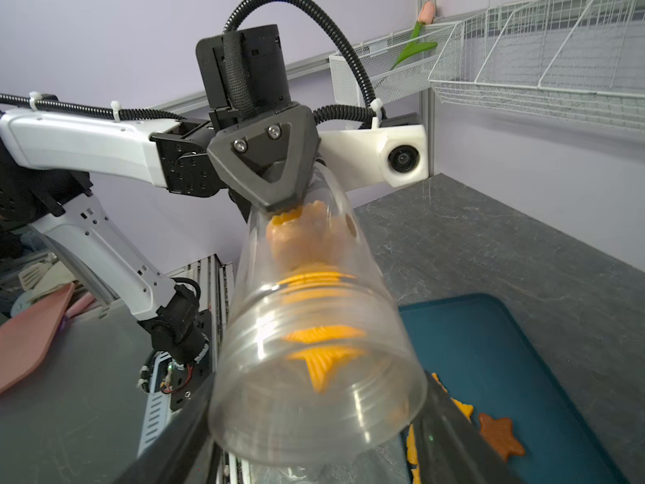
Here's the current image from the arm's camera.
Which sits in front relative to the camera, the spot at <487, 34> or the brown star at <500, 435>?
the brown star at <500, 435>
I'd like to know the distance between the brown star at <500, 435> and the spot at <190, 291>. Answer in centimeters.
50.9 centimeters
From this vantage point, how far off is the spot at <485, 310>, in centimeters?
48.5 centimeters
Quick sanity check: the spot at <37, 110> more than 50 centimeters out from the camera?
no
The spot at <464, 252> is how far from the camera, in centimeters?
60.2 centimeters
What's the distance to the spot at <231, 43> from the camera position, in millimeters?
183 millimeters
